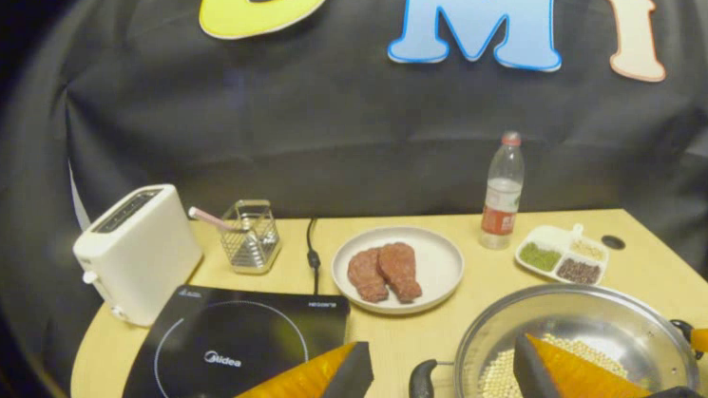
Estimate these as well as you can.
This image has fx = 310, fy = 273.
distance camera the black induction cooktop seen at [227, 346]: Around 30.1 cm.
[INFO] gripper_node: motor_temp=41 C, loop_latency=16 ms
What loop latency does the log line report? The log line reports a loop latency of 16 ms.
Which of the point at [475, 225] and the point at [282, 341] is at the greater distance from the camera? The point at [475, 225] is further away.
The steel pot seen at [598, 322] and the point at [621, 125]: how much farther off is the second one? I'd say 18.2 cm.
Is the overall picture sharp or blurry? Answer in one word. Blurry
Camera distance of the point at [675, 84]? I'd say 32.4 cm.
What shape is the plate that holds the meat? The plate is round.
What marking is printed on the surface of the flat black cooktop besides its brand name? A thin, light-coloured circular line is printed on it.
